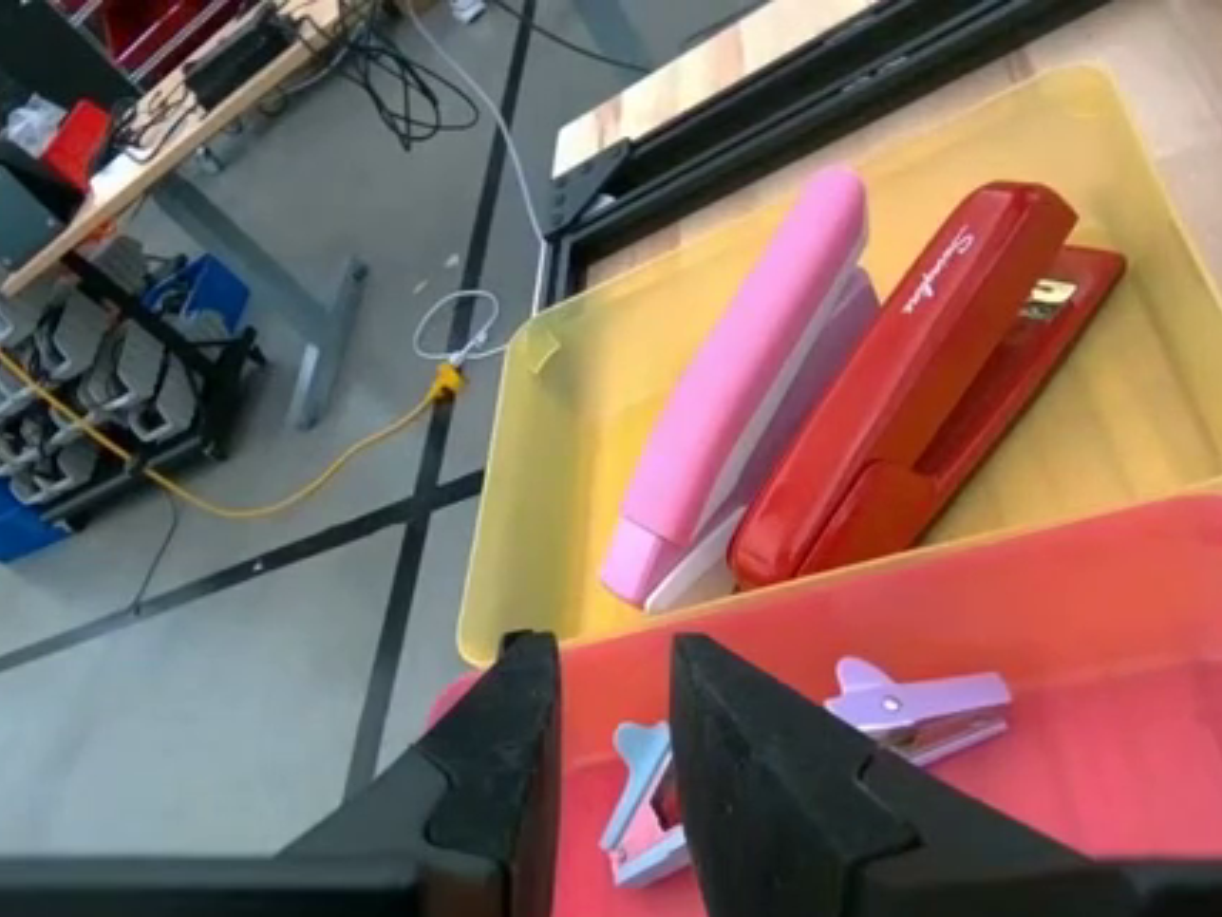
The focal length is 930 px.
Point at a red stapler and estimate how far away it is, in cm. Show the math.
Pixel: (998, 294)
Endpoints: (854, 357), (984, 454)
Span in pixels = sqrt((984 - 854)^2 + (454 - 357)^2) = 162 px
Real span ≈ 5.7 cm
Distance from the camera = focal length * real span / span in pixels = 930 * 5.7 / 162 = 32.7 cm
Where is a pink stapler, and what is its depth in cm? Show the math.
Pixel: (784, 340)
Endpoints: (641, 608), (861, 186)
Span in pixels = sqrt((861 - 641)^2 + (608 - 186)^2) = 476 px
Real span ≈ 17.1 cm
Distance from the camera = focal length * real span / span in pixels = 930 * 17.1 / 476 = 33.4 cm
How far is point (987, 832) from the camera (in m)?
0.061
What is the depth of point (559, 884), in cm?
33.5
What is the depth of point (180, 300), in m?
3.294
